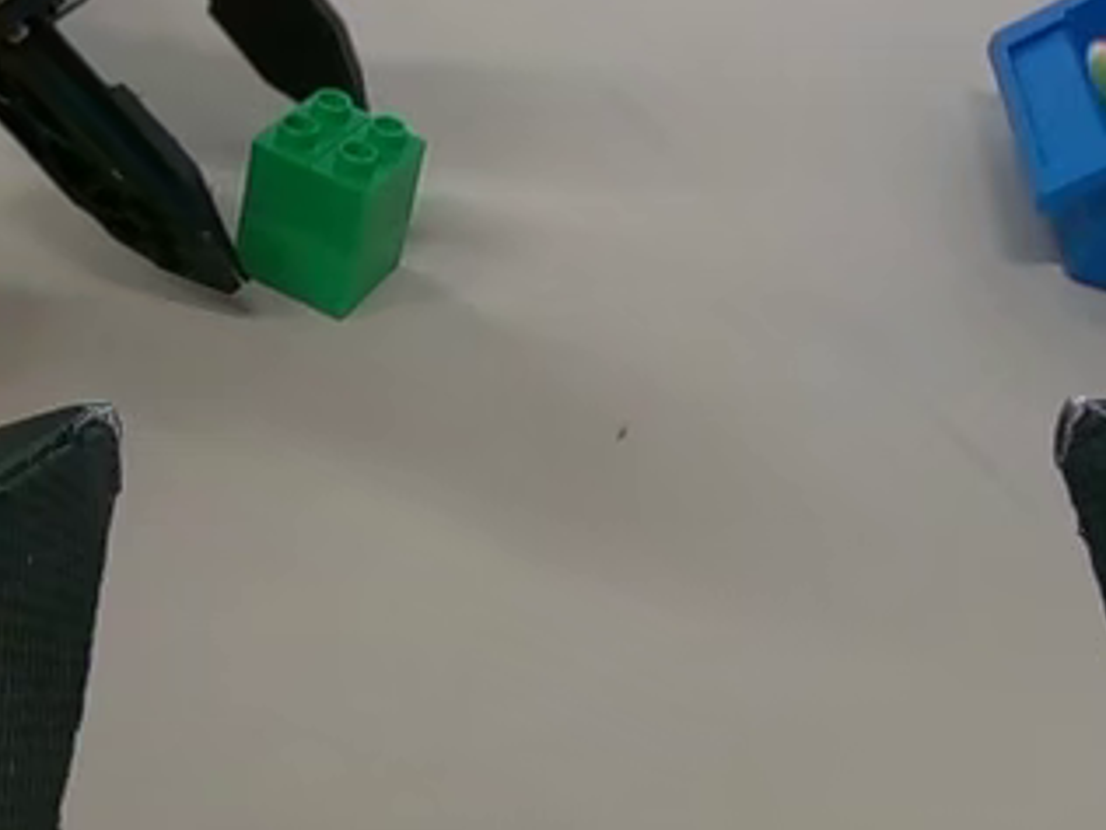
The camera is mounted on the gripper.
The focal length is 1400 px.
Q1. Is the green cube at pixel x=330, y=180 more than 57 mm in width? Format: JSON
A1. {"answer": false}

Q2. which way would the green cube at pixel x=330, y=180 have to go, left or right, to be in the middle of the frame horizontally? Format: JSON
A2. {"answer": "right"}

